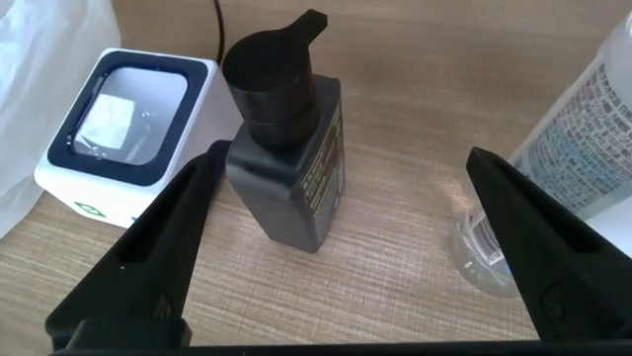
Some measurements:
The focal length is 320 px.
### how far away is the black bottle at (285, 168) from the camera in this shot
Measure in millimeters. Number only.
128

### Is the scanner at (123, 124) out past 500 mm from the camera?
nope

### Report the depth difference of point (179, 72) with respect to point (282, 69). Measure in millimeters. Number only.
106

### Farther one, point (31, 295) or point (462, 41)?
point (462, 41)

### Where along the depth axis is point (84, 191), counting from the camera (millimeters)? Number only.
191

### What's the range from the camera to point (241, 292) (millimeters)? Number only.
204

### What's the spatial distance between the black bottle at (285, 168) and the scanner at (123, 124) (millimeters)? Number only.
138

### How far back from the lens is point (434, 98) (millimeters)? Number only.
265

